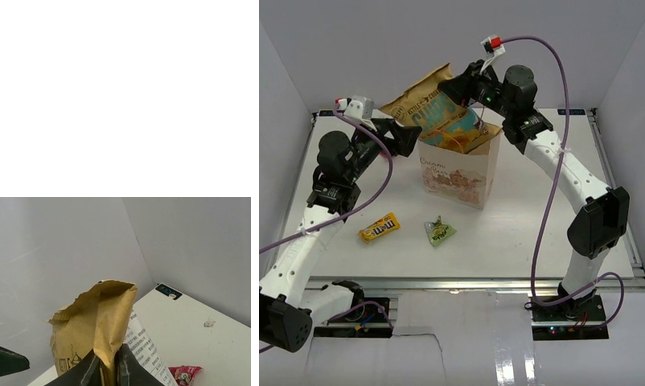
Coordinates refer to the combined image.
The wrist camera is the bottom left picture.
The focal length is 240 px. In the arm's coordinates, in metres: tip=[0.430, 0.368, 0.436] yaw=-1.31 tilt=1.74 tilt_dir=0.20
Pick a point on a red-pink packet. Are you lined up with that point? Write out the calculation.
Red-pink packet: at (185, 375)
Going straight down, the gripper lands at: (111, 349)
Gap right in the picture: about 0.022 m
Gap up in the picture: about 0.234 m, ignoring height (the point only appears below the landing spot because of the viewpoint)
Picture right, in the arm's axes = (cos(yaw), sin(yaw)) = (cos(-1.31), sin(-1.31)) = (0.258, -0.966)
Picture up, in the arm's axes = (-sin(yaw), cos(yaw)) = (0.966, 0.258)
Move = gap right * picture right + gap up * picture up = 0.022 * (0.258, -0.966) + 0.234 * (0.966, 0.258) = (0.232, 0.039) m
Goal = tip + move = (0.430, 0.368) + (0.232, 0.039) = (0.662, 0.407) m
Length of the move = sqrt(0.232^2 + 0.039^2) = 0.235 m
Lined up (within 0.02 m)? 0.235 >= 0.02, so no
